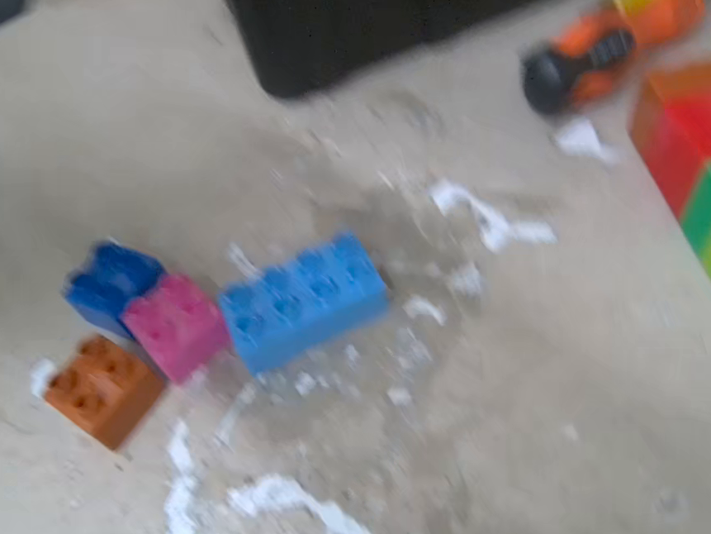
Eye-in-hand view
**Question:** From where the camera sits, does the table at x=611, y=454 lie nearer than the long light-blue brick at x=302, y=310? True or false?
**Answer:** True.

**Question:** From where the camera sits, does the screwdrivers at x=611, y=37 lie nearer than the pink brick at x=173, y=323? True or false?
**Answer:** False.

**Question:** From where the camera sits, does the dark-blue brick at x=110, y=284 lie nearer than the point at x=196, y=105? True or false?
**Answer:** True.

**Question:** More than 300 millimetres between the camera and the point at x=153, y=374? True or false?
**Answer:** False.

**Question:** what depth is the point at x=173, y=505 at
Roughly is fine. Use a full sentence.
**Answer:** From where the picture was taken, the point at x=173, y=505 is about 20 centimetres away.

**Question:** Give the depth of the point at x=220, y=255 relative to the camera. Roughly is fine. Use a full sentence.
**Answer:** The point at x=220, y=255 has a depth from the camera of 28 centimetres.

